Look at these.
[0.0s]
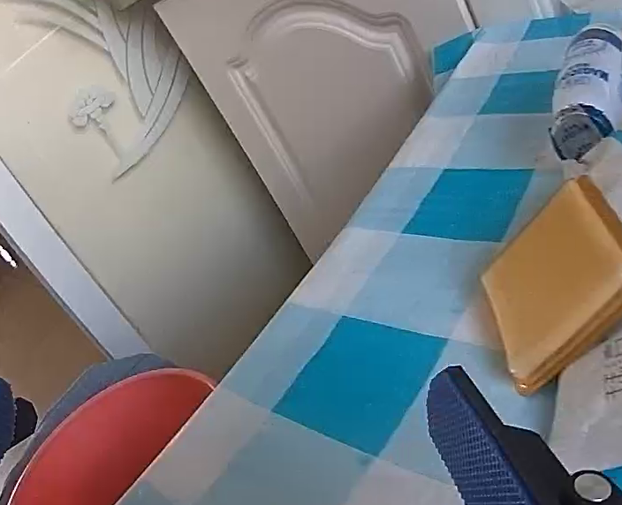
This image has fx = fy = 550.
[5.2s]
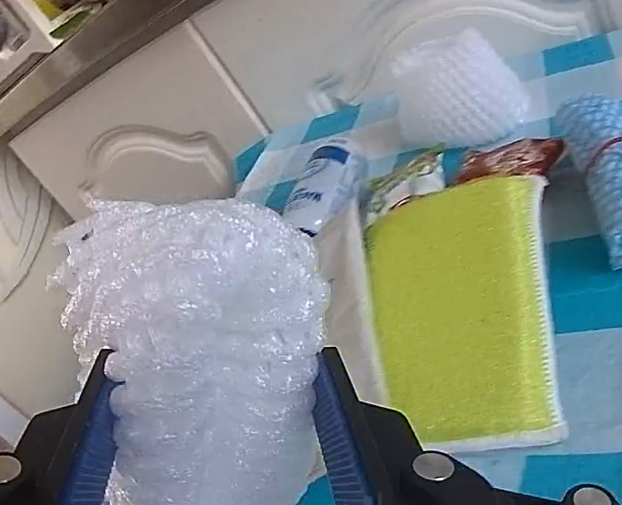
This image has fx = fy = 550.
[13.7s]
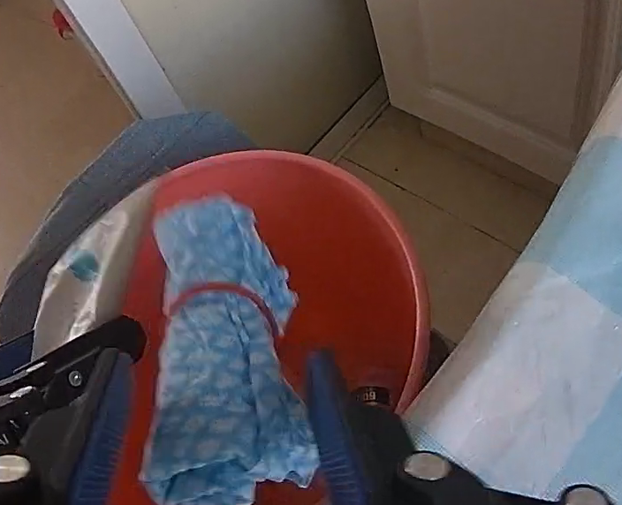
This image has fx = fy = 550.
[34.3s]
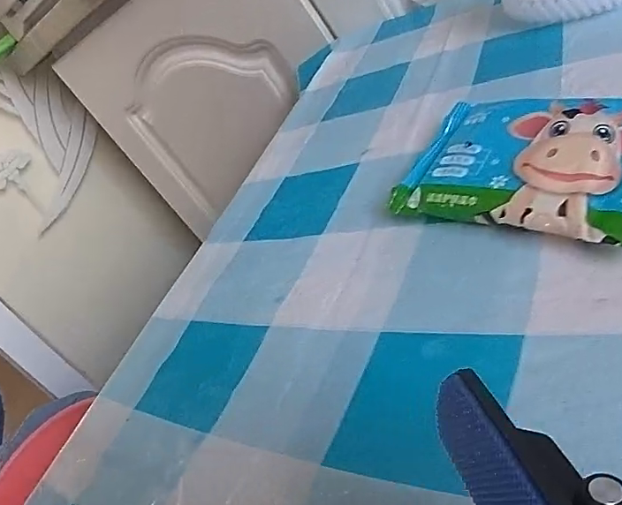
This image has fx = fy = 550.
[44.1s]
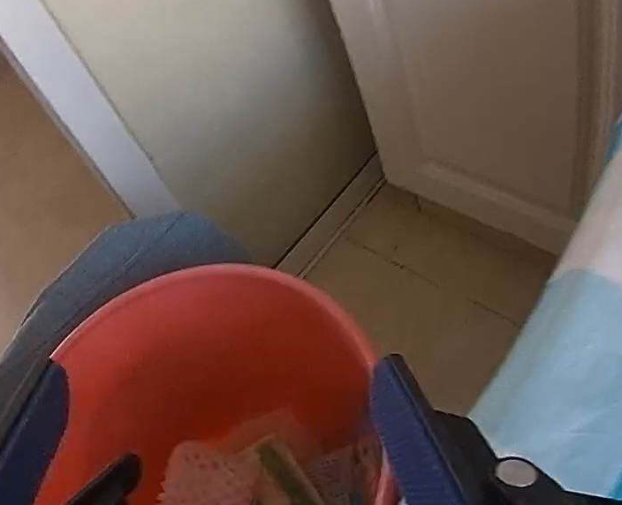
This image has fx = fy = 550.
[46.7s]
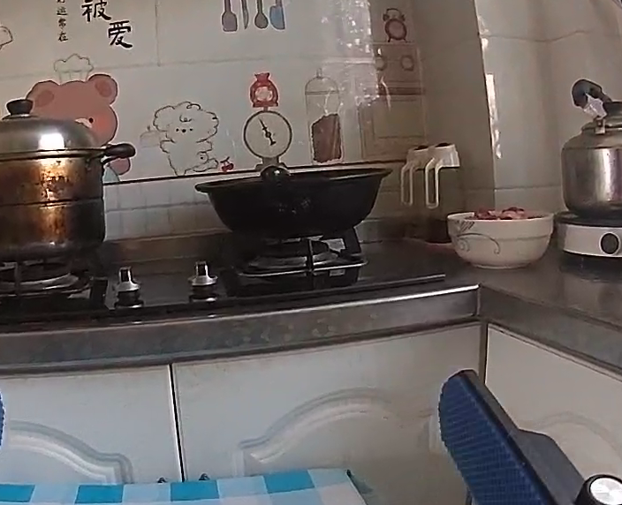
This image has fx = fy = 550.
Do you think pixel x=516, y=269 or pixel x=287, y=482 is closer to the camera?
Going with pixel x=287, y=482.
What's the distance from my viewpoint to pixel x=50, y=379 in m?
Approximately 0.567 m.
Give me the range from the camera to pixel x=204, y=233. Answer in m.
About 1.119 m.
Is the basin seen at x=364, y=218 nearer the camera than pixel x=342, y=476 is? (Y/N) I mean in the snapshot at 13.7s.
N.
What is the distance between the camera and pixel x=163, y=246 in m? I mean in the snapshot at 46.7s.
Maybe 1.084 m.
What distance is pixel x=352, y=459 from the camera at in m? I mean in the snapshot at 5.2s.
It's roughly 0.087 m from the lens.
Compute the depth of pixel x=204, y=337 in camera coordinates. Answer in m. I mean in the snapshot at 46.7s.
That's 0.587 m.
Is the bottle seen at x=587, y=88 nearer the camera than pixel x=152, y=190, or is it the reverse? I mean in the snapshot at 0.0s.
The nearer one is the bottle seen at x=587, y=88.
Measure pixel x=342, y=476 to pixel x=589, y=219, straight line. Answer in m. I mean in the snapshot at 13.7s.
Straight line: 0.108 m.
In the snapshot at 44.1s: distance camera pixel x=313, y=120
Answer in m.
Around 0.794 m.
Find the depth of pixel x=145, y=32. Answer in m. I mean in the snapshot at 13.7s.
Close to 0.557 m.
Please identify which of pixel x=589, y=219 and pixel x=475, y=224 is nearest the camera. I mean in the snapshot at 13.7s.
Pixel x=589, y=219 is nearer.
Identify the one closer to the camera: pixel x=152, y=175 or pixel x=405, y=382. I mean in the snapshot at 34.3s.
That would be pixel x=405, y=382.
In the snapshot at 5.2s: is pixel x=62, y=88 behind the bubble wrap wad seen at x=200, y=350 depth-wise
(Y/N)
Y.
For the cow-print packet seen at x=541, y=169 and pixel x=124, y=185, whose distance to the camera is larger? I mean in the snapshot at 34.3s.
I think pixel x=124, y=185.
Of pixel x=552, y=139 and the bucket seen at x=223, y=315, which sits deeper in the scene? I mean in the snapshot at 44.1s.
Looks like pixel x=552, y=139.
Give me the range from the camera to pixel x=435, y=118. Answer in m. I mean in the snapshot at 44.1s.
Around 0.653 m.
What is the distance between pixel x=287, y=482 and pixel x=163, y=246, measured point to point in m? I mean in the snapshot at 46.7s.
The distance is about 0.615 m.
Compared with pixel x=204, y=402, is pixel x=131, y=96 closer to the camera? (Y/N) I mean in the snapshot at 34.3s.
N.
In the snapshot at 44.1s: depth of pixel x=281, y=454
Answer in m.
The depth is 0.375 m.
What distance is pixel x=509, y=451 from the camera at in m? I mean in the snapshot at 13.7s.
0.124 m from the camera.
